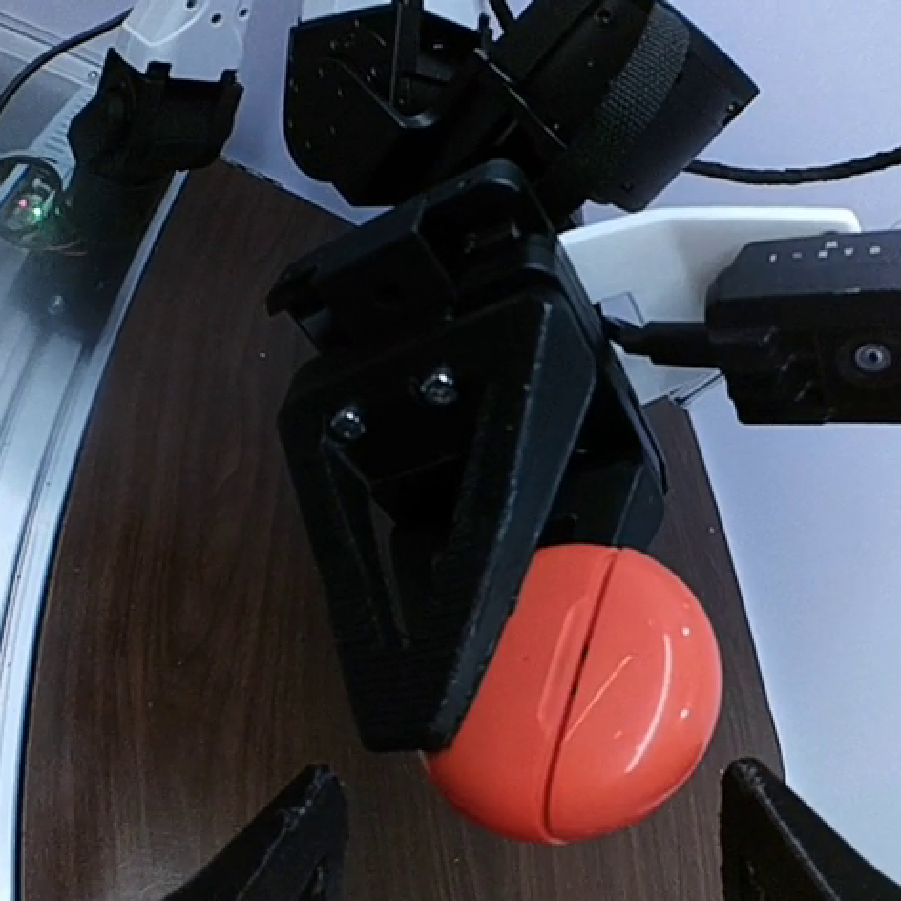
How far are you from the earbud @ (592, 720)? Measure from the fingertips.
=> 0.9 in.
